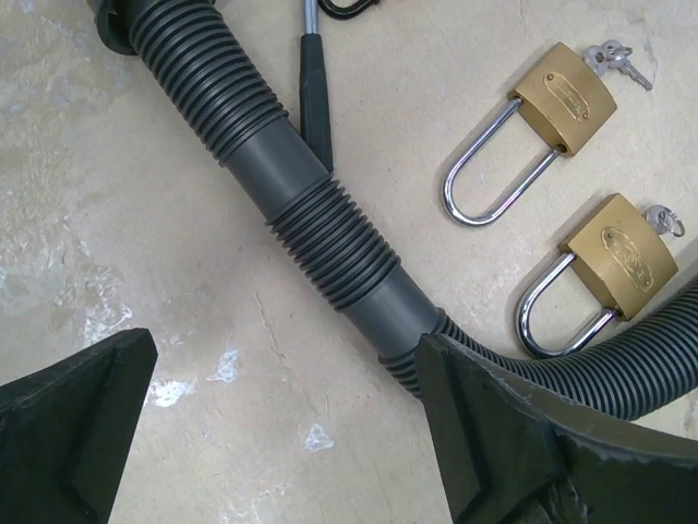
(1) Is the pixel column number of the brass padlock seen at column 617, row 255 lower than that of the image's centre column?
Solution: No.
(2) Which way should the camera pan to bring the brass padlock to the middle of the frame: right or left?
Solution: Right.
